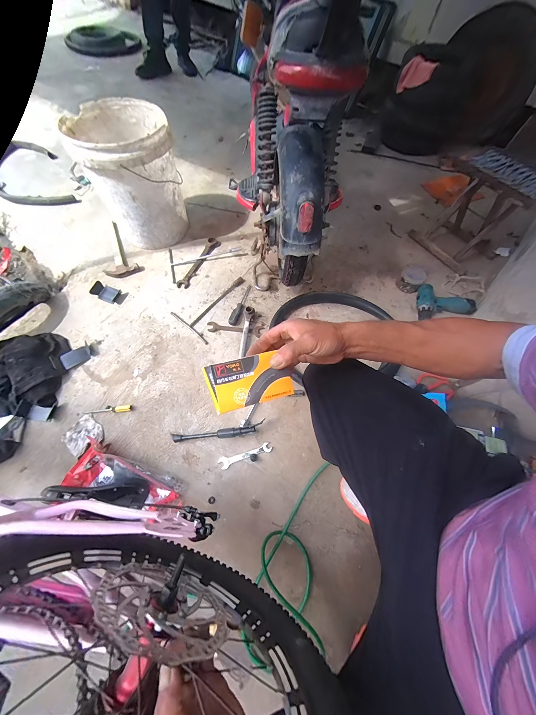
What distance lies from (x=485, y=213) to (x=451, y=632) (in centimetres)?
140.8

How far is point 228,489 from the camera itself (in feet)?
2.212

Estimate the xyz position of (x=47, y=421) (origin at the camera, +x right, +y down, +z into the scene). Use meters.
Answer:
(-0.701, 0.202, 0.774)

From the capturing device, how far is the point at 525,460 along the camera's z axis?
70.1 centimetres

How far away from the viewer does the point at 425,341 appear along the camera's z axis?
35.2cm

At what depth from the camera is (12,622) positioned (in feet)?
0.963

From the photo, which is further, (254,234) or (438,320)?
(254,234)

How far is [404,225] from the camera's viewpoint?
1.202 metres

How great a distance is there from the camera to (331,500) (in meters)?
0.655

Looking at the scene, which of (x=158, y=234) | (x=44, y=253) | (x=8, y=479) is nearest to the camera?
(x=8, y=479)

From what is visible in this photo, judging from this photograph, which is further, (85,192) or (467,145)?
(467,145)

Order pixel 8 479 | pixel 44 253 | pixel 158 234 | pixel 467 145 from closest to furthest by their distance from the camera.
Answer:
1. pixel 8 479
2. pixel 158 234
3. pixel 44 253
4. pixel 467 145

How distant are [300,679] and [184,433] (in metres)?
0.555

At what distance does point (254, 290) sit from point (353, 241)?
1.753ft

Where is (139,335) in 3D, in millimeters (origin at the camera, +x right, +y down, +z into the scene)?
(-459, -80, 872)

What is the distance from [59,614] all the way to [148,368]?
60.0 cm

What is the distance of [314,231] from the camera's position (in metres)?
0.616

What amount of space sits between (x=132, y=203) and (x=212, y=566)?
106.2 cm

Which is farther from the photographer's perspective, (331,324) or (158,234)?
(158,234)

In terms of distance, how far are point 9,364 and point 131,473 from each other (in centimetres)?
52.3

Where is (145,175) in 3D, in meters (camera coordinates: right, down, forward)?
(-0.397, -0.587, 0.788)

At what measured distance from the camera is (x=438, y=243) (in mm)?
1099

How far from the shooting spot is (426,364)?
14.57 inches
